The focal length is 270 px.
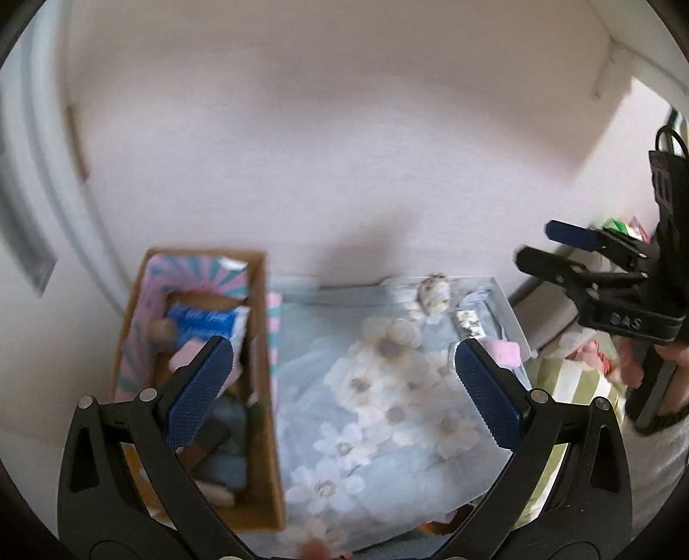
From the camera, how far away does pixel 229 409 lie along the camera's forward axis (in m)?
0.276

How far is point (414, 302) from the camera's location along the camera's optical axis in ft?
1.583

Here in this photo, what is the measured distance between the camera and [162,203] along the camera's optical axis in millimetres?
269

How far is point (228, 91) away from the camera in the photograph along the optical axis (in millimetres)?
188

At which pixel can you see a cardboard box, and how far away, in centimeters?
(264, 344), 28.2 centimeters

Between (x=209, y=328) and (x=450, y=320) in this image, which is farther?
(x=450, y=320)

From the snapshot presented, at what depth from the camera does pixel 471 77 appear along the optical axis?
0.184m

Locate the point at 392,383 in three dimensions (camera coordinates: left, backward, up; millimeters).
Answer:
(-78, -388, -159)

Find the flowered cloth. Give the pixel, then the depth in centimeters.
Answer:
(387, 409), 36.0 centimeters

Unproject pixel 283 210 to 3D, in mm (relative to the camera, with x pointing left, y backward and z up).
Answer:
(70, -304, 86)

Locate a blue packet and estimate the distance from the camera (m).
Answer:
(201, 322), 0.328 m

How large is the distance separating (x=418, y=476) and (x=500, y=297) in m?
0.398

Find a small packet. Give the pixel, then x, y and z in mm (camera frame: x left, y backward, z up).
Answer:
[467,321], at (-246, -479, -78)

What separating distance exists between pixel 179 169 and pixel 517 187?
0.432 meters

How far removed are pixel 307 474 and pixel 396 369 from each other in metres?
0.213

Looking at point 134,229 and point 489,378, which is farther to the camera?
point 134,229

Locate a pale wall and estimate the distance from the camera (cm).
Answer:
(345, 150), 25.3 cm

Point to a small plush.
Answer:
(434, 294)

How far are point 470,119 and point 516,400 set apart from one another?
0.278 metres

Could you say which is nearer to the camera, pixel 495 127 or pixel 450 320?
pixel 495 127

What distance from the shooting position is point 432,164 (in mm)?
268

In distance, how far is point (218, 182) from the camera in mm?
264

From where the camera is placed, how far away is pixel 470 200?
30.9 centimetres
